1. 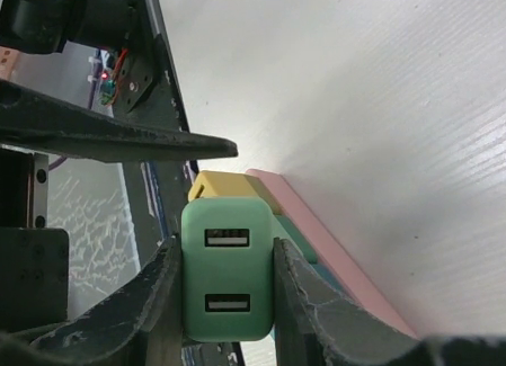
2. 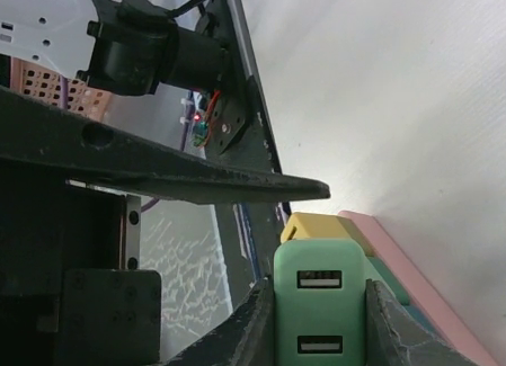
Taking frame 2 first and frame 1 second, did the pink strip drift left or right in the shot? left
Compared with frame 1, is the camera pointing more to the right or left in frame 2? left
